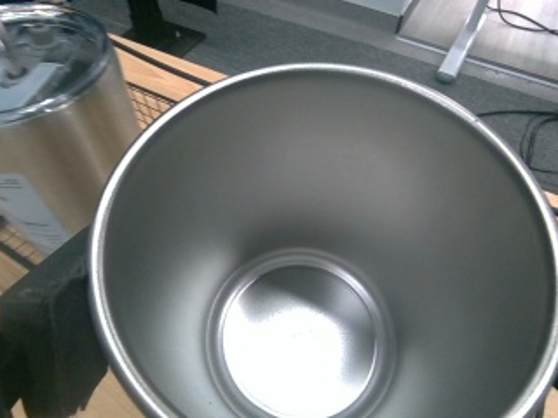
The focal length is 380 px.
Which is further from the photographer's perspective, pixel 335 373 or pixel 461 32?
pixel 461 32

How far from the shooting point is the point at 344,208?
0.334 ft

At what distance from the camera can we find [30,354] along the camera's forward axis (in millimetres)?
62

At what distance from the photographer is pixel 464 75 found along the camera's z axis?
1453 mm

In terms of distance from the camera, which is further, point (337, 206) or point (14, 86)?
point (14, 86)

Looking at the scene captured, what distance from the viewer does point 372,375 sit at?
100 millimetres

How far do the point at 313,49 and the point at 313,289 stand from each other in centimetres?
154.6

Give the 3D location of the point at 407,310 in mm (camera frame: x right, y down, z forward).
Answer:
(33, 27, 99)

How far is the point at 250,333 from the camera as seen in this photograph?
105 mm

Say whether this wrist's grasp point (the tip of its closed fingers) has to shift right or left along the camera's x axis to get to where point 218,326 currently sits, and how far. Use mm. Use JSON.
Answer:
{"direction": "left", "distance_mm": 25}

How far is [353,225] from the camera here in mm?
104

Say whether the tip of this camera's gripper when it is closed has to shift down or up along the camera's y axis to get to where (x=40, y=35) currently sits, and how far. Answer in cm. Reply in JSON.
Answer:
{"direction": "up", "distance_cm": 8.8}

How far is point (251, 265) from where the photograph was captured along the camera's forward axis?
11.3cm

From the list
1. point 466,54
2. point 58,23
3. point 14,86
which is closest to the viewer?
point 14,86

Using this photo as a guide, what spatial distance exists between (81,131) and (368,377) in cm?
14.8

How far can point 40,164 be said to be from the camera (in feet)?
0.523

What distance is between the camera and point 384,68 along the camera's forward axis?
144.1cm

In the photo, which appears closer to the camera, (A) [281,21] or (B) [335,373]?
(B) [335,373]

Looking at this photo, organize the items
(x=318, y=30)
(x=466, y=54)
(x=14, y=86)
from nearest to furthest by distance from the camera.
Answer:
1. (x=14, y=86)
2. (x=466, y=54)
3. (x=318, y=30)

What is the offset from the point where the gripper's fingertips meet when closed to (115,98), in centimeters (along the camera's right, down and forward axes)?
(-8.3, -6.0, 6.1)

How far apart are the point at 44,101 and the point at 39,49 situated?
0.037m

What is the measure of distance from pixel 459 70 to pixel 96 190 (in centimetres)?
159.8

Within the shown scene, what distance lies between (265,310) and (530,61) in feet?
6.009

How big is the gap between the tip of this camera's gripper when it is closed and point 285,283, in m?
0.016

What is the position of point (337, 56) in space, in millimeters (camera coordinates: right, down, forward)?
(228, -596, 1479)

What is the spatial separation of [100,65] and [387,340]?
15.6cm

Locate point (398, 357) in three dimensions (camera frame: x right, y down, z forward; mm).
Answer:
(31, 39, 99)
